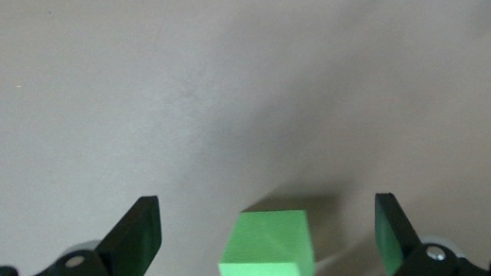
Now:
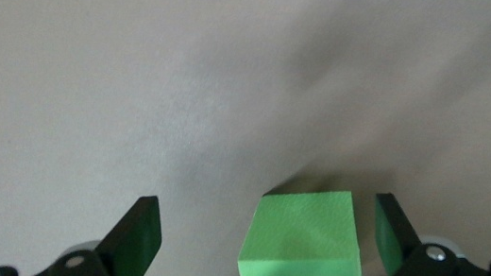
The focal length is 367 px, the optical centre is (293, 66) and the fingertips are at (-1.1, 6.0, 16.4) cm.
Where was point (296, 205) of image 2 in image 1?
[265, 220]
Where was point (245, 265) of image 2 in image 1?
[225, 267]
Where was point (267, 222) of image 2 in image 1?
[243, 233]
